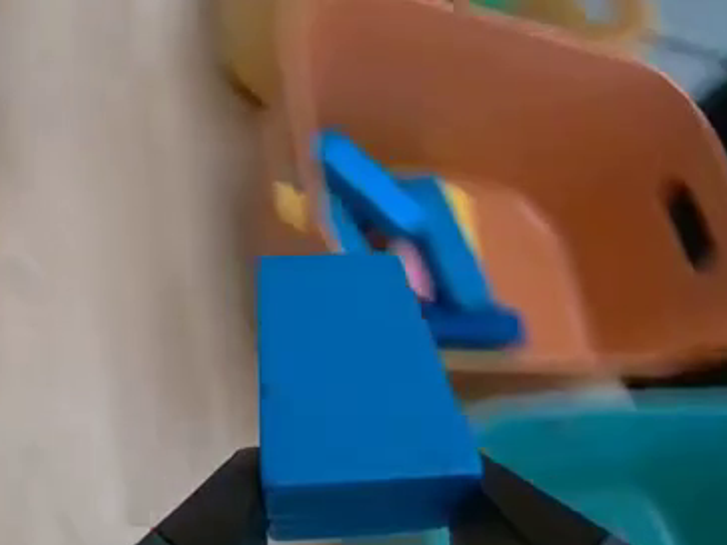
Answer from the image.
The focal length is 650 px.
Which way does the orange bin at (x=478, y=98) need to move relative to the camera to reach the blue block at (x=366, y=446), farther or closer?
[A] farther
[B] closer
B
left or right: which way does the orange bin at (x=478, y=98) go to reach the blue block at (x=366, y=446)?
[A] right
[B] left
B
Where is the orange bin at (x=478, y=98) vertically in the frame compared to the blue block at (x=366, y=446), up or down?
[A] down
[B] up
B
